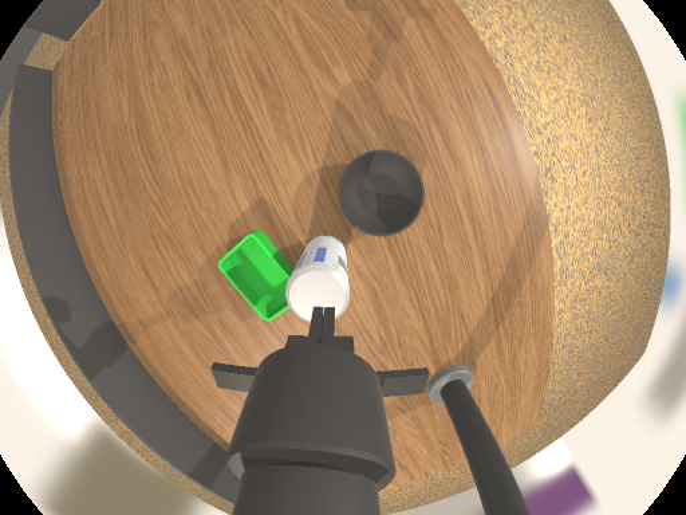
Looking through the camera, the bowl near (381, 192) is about 29.9 cm away.
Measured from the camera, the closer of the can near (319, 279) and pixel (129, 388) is the can near (319, 279).
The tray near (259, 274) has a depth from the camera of 32.6 cm.
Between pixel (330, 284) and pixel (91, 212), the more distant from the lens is pixel (91, 212).
